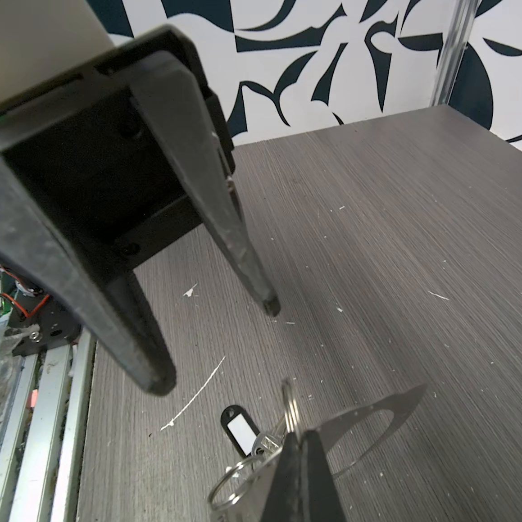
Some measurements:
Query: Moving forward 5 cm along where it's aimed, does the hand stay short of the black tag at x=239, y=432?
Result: Yes.
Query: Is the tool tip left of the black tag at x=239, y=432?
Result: No.
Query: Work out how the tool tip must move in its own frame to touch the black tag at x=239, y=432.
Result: Left by 5.9 cm, down by 14.5 cm, forward by 11.5 cm.
